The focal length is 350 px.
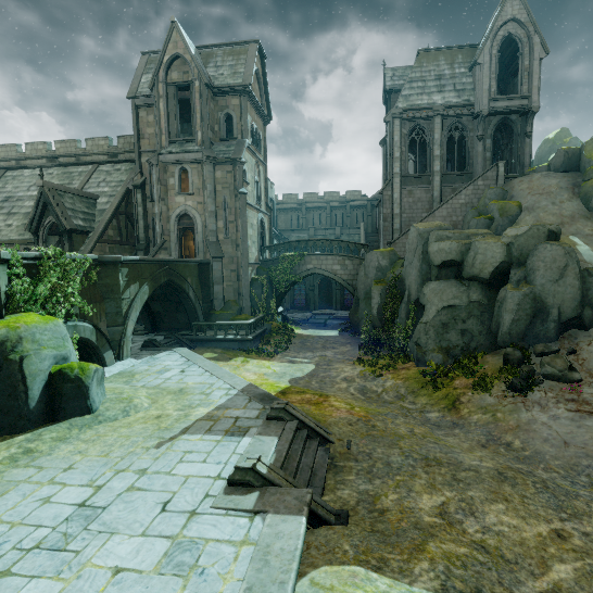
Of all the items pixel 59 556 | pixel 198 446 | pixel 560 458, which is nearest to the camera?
pixel 59 556

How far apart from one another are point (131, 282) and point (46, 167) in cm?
2380

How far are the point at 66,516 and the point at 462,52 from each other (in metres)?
39.6

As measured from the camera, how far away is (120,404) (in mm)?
11190

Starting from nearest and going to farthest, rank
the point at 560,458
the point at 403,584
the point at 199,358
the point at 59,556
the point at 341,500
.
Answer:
1. the point at 403,584
2. the point at 59,556
3. the point at 341,500
4. the point at 560,458
5. the point at 199,358

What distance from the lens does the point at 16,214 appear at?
28850mm

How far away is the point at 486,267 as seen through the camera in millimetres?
16667

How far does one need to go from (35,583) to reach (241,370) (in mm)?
13580

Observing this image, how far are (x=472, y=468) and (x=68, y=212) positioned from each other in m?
27.7

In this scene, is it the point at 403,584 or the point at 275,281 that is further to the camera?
the point at 275,281

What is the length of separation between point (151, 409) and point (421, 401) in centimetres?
1048

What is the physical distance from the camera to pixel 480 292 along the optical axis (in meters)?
17.0

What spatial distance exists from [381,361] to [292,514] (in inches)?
558

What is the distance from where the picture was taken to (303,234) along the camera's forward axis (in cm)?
4712

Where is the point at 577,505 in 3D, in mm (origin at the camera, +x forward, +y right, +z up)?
(7422, 6268, -4664)

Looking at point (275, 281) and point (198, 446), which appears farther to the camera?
point (275, 281)

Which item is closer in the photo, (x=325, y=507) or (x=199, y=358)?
(x=325, y=507)

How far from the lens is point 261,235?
30847mm

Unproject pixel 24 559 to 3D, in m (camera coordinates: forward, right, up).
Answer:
(5.50, -4.15, -4.03)

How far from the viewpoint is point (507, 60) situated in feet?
99.6

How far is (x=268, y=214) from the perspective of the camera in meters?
32.4

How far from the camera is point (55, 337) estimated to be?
37.2ft

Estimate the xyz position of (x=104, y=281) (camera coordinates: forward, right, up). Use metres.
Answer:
(15.12, -8.07, 0.61)
